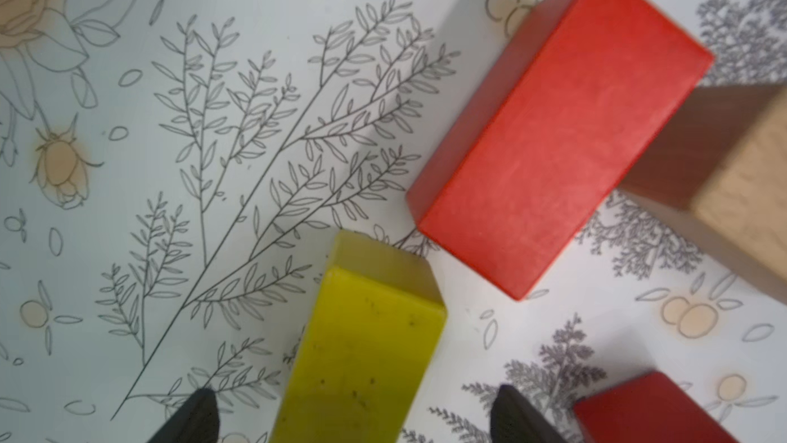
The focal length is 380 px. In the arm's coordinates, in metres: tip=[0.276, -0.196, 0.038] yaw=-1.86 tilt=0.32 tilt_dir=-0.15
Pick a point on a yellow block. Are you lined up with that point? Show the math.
Yellow block: pixel (374, 326)
Spot straight below the gripper: (349, 403)
Offset right in the picture: about 0.006 m
Offset up in the picture: about 0.022 m
Picture right, in the arm's axes = (cos(yaw), sin(yaw)) = (cos(-1.86), sin(-1.86)) = (-0.285, -0.958)
Picture up, in the arm's axes = (-sin(yaw), cos(yaw)) = (0.958, -0.285)
Move = offset right * picture right + offset up * picture up = 0.006 * (-0.285, -0.958) + 0.022 * (0.958, -0.285) = (0.019, -0.012) m
Target = tip + move = (0.276, -0.196) + (0.019, -0.012) = (0.295, -0.208) m
Distance to move = sqrt(0.019^2 + (-0.012)^2) = 0.022 m
Lined up (within 0.02 m)? 0.022 >= 0.02, so no
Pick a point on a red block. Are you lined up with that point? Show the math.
Red block: pixel (596, 71)
Spot straight below the gripper: (349, 403)
Offset right in the picture: about 0.049 m
Offset up in the picture: about 0.074 m
Picture right, in the arm's axes = (cos(yaw), sin(yaw)) = (cos(-1.86), sin(-1.86)) = (-0.285, -0.958)
Picture up, in the arm's axes = (-sin(yaw), cos(yaw)) = (0.958, -0.285)
Move = offset right * picture right + offset up * picture up = 0.049 * (-0.285, -0.958) + 0.074 * (0.958, -0.285) = (0.057, -0.068) m
Target = tip + move = (0.276, -0.196) + (0.057, -0.068) = (0.333, -0.264) m
Distance to move = sqrt(0.057^2 + (-0.068)^2) = 0.089 m
Lined up (within 0.02 m)? 0.089 >= 0.02, so no
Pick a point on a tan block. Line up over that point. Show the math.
Tan block: pixel (757, 174)
Spot straight below the gripper: (349, 403)
Offset right in the picture: about 0.083 m
Offset up in the picture: about 0.055 m
Picture right, in the arm's axes = (cos(yaw), sin(yaw)) = (cos(-1.86), sin(-1.86)) = (-0.285, -0.958)
Picture up, in the arm's axes = (-sin(yaw), cos(yaw)) = (0.958, -0.285)
Move = offset right * picture right + offset up * picture up = 0.083 * (-0.285, -0.958) + 0.055 * (0.958, -0.285) = (0.029, -0.095) m
Target = tip + move = (0.276, -0.196) + (0.029, -0.095) = (0.305, -0.291) m
Distance to move = sqrt(0.029^2 + (-0.095)^2) = 0.099 m
Lined up before the move (within 0.02 m)? 0.099 >= 0.02, so no
